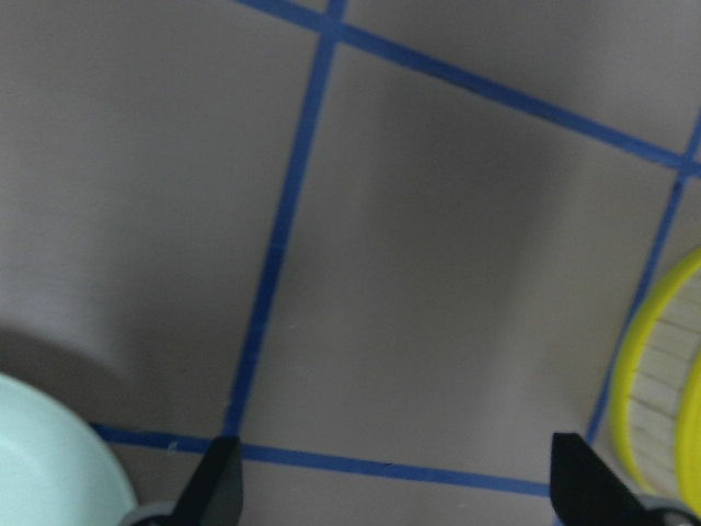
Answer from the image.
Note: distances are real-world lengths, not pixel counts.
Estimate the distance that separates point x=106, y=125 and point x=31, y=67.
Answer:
0.040 m
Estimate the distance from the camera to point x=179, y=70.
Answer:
0.248 m
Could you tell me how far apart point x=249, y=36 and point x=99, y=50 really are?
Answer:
0.071 m
